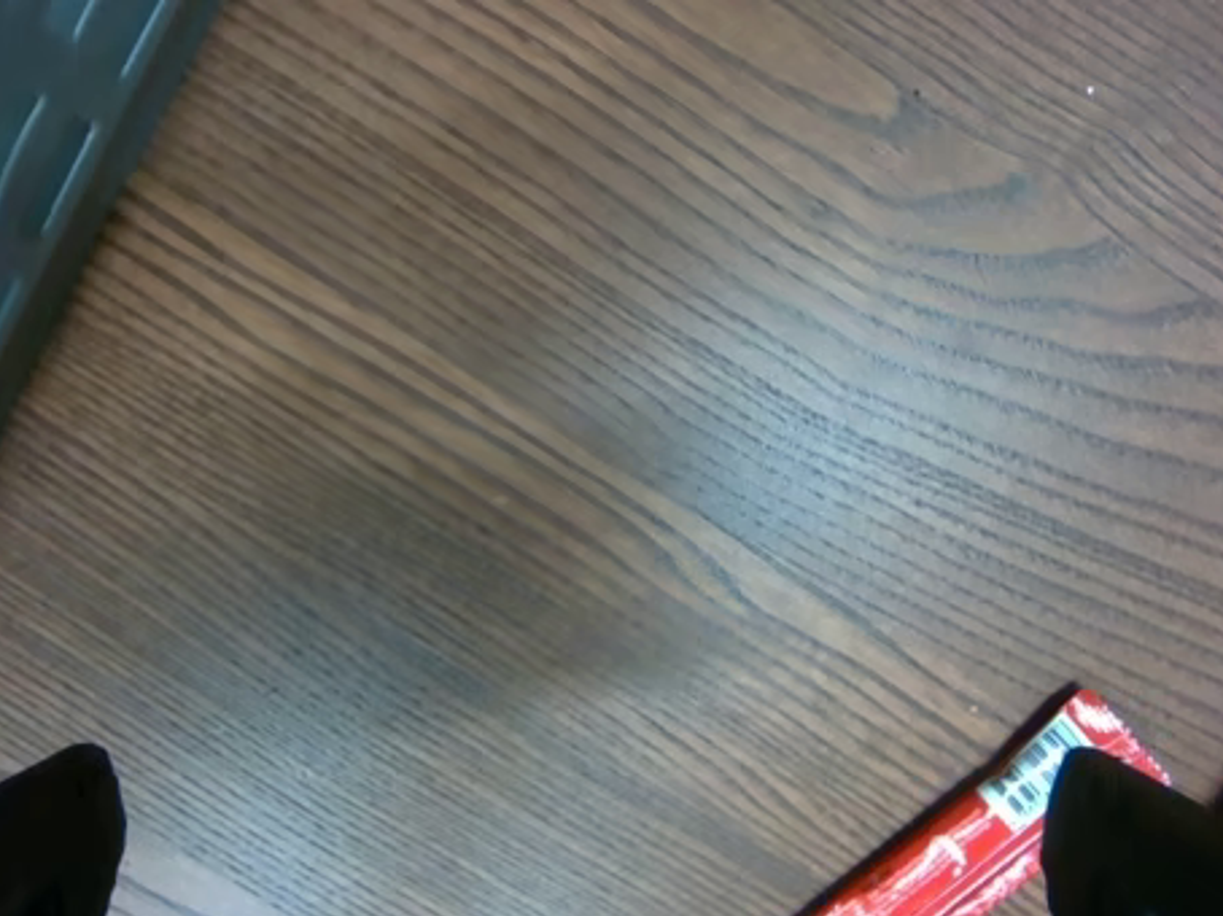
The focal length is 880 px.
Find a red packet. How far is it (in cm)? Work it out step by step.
Location: (960, 866)
Endpoints: (925, 826), (993, 907)
Apparent span = sqrt((993 - 925)**2 + (907 - 826)**2) = 106 px
Physical span ~ 2.9 cm
Distance from the camera = focal length * physical span / apparent span = 880 * 2.9 / 106 = 24.1 cm
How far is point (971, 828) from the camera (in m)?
0.24
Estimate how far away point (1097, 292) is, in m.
0.23
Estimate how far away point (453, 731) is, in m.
0.25
